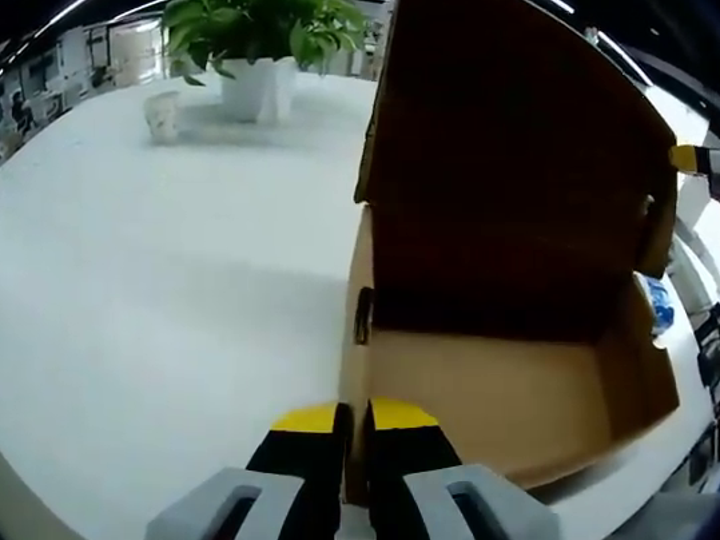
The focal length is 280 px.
Input: How far away does point x=160, y=142 sit from the point where this was shot? I need it in m.
Output: 0.366 meters
Input: Range to point x=162, y=380? I need it in m.
Output: 0.152 meters
Input: Which one is closer to the lens, point x=247, y=145 or point x=466, y=382, in this image?
Output: Point x=466, y=382
Input: Is point x=538, y=437 nearer to the camera than point x=223, y=161, or the other way round?
Output: Point x=538, y=437
Input: i need the depth for point x=128, y=345
I need it in m.
Output: 0.160 meters
Input: Point x=160, y=142 is how far from point x=162, y=380? I need it in m.
Output: 0.422 meters
